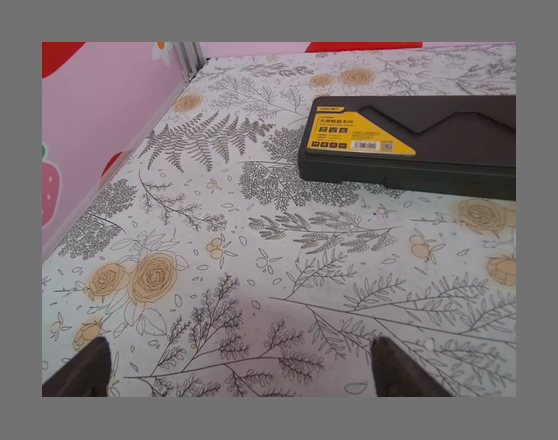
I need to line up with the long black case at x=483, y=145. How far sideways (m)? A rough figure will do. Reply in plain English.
Around 0.17 m to the right.
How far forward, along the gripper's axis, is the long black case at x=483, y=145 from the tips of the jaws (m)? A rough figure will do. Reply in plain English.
About 0.13 m, forward only.
